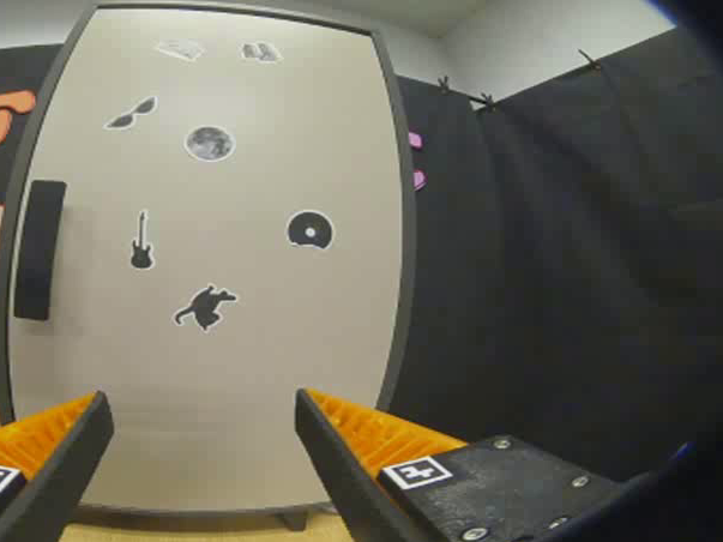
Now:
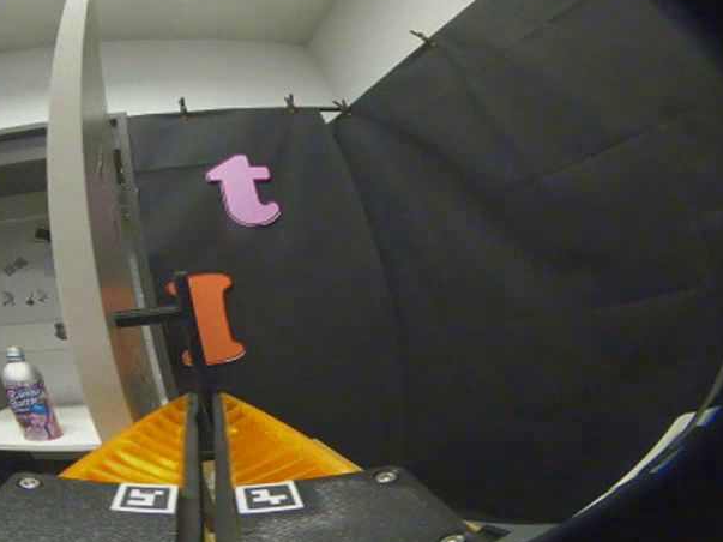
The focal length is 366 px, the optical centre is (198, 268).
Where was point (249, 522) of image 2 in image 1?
on the gripper
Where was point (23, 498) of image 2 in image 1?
on the gripper
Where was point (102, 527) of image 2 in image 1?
on the gripper
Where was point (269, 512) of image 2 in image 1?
on the gripper
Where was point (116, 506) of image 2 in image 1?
on the gripper
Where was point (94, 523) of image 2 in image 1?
on the gripper
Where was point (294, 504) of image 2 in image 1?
on the gripper
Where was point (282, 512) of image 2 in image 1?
on the gripper
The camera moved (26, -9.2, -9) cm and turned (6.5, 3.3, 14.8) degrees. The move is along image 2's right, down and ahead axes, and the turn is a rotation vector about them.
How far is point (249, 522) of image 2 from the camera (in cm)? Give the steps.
In image 1: it moves with the camera, so can't triangulate
Depth by eye ≈ 5.6 cm
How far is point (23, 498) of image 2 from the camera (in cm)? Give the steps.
In image 1: it moves with the camera, so can't triangulate
Depth by eye ≈ 6.0 cm
